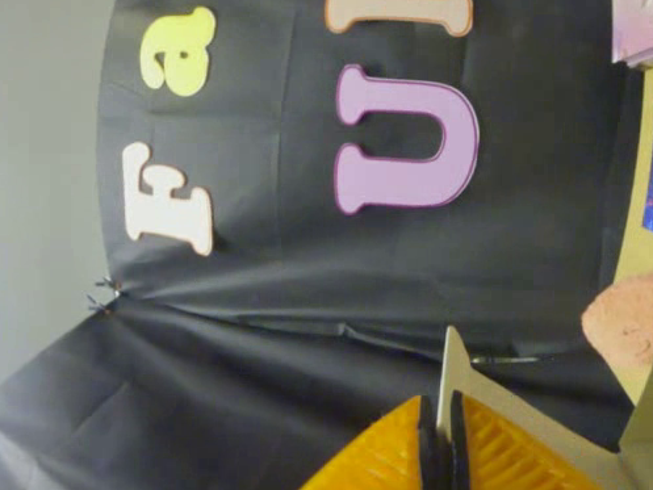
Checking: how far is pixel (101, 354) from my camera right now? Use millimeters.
~856 millimeters

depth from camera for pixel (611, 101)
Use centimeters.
~64.3 centimeters

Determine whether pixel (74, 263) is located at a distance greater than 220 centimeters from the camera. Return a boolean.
false

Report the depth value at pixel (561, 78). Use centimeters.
~66.3 centimeters

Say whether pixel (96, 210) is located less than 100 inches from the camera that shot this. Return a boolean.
true

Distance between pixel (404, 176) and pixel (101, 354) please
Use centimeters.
~79.8 centimeters

